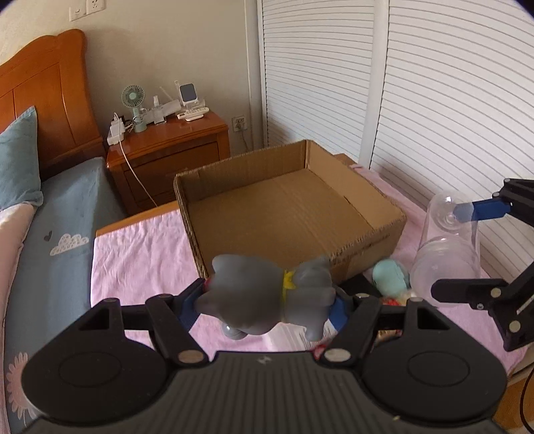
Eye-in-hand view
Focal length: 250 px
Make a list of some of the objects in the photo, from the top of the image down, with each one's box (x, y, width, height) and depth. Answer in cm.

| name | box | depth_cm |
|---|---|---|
| small green fan | [121, 84, 26, 49] | 80.9 |
| wooden nightstand | [106, 112, 124, 103] | 80.2 |
| white power strip | [107, 118, 18, 28] | 82.3 |
| brown cardboard box | [175, 141, 231, 142] | 38.9 |
| light teal ball | [372, 259, 37, 39] | 27.2 |

